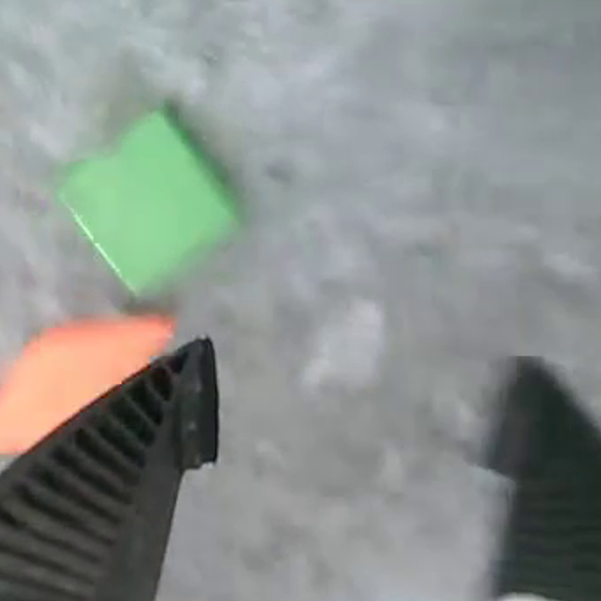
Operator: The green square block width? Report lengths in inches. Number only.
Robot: 1.5
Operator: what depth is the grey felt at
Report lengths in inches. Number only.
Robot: 7.7
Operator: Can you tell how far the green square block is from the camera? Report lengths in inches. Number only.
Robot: 7.9
